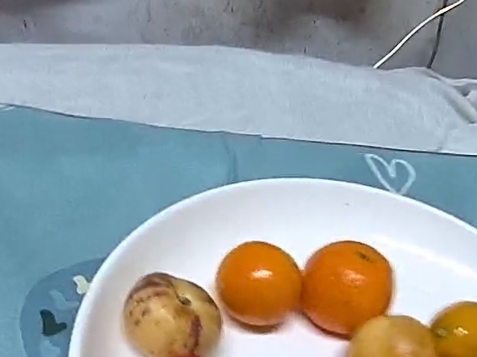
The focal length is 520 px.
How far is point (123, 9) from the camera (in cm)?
87.8
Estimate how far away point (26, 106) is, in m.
0.373
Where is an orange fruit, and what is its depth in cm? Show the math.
Location: (345, 281)
Edges: (304, 312), (385, 258)
Span in pixels = sqrt((385 - 304)**2 + (312 - 258)**2) = 97 px
Physical span ~ 4.5 cm
Distance = focal length * physical span / span in pixels = 520 * 4.5 / 97 = 24.1 cm
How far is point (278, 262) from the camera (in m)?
0.226
